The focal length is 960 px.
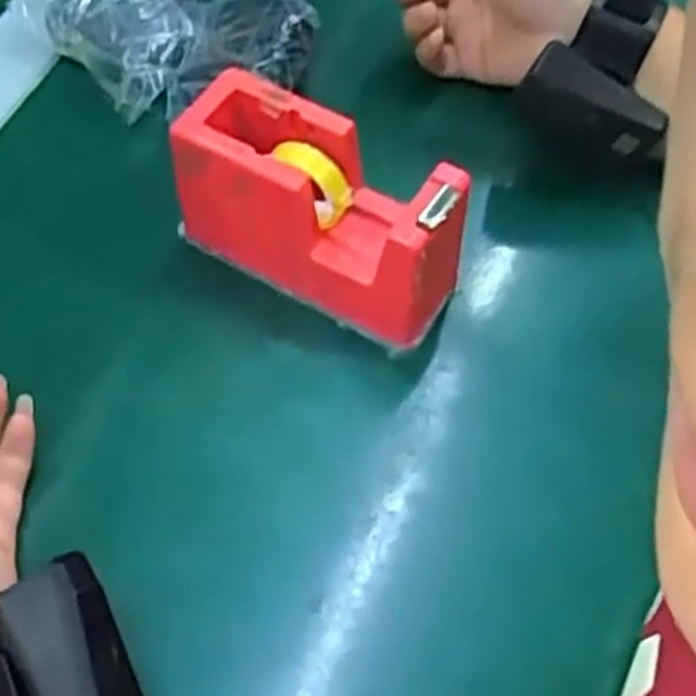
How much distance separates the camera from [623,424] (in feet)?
1.354

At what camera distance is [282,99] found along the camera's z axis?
0.413 m

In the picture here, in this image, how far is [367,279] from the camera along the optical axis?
1.380 ft

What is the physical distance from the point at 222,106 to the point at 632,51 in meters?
0.197

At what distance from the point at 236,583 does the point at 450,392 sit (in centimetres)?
13.4

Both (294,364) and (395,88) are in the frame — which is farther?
(395,88)

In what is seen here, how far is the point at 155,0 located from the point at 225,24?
0.157 feet

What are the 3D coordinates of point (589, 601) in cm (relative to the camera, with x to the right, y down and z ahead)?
(9.9, 10.4, 39.6)

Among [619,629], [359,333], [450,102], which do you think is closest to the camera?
[619,629]

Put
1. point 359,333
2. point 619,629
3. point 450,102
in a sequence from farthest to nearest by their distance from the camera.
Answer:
point 450,102
point 359,333
point 619,629

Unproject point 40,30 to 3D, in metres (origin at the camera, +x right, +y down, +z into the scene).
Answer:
(-0.171, -0.177, 0.526)

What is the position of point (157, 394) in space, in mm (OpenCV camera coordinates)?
(-92, 22, 457)

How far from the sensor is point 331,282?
1.414ft

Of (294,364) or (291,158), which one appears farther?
(294,364)

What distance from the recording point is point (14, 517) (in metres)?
0.387

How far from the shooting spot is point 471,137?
1.656 ft

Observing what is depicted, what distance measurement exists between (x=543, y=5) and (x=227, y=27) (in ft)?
0.523

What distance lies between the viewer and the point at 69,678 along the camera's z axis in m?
0.303

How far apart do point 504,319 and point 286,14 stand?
19.4cm

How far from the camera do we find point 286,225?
420 mm

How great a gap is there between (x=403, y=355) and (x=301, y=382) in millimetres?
50

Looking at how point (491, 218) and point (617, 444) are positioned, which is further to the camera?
point (491, 218)

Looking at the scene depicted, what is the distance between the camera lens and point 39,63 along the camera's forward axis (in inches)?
21.08
